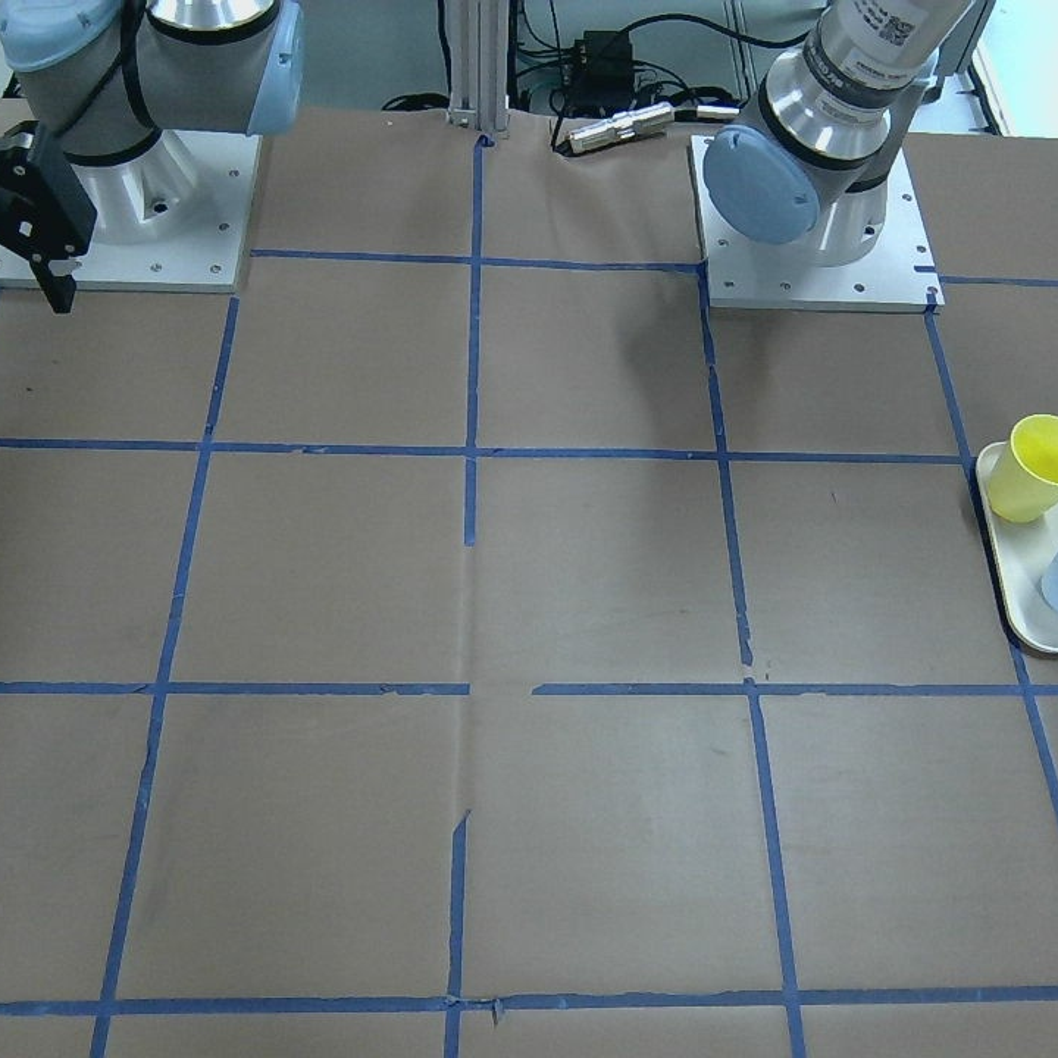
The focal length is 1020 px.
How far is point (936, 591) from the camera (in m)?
0.921
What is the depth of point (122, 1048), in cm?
70.9
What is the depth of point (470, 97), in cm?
116.0
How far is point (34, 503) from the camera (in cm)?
92.1
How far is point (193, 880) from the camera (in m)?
0.767
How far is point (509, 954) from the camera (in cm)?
75.1
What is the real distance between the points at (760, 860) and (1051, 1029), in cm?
23.2
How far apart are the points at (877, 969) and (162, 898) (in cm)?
53.4
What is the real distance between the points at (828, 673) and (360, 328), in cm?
56.5
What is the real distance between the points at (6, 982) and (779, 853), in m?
0.573
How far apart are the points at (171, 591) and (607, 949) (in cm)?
47.0
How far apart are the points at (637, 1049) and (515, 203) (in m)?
0.853
